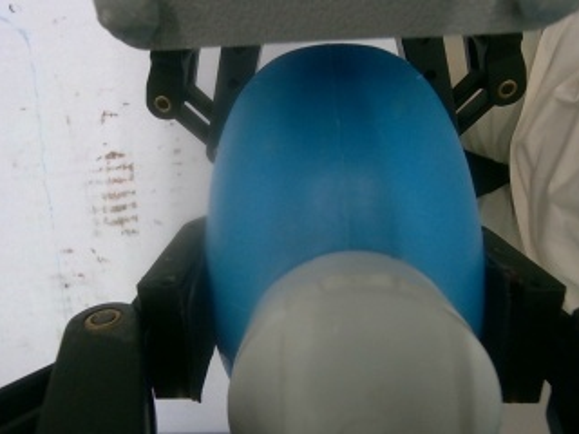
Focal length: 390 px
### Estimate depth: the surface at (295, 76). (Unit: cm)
roughly 8.1 cm

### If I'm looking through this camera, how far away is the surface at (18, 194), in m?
roughly 0.344 m

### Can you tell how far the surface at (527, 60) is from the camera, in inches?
roughly 16.3 in

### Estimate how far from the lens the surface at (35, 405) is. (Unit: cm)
roughly 6.5 cm

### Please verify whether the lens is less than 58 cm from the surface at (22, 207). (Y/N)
Y

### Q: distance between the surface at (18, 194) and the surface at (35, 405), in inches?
roughly 13.5 in

